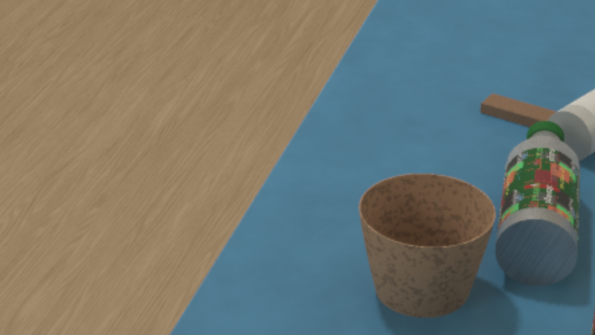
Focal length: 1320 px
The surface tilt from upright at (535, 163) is 76 deg.
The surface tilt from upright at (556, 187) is 69 deg.
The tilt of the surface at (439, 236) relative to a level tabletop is 78 deg.
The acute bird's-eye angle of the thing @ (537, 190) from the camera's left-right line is 79 deg.
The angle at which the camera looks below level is 31 deg.
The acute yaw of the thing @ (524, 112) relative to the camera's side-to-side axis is 33 deg.
